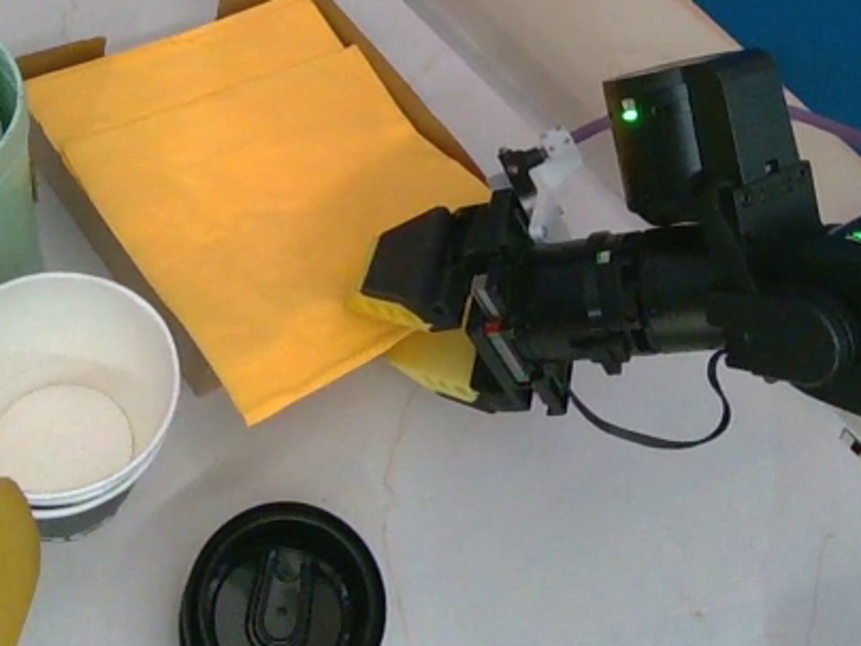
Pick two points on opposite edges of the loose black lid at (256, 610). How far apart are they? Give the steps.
Real size: about 9.0 cm
Opposite edges: (180, 610), (384, 610)
Size in the image = 384 - 180 = 204 px
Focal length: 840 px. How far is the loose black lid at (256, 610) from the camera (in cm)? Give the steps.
Depth = focal length * real size / size in the image = 840 * 9.0 / 204 = 37.1 cm
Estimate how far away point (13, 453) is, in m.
0.367
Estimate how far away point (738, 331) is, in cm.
31.5
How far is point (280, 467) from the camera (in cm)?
44.4
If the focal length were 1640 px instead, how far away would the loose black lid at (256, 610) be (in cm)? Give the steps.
Depth = focal length * real size / size in the image = 1640 * 9.0 / 204 = 72.4 cm
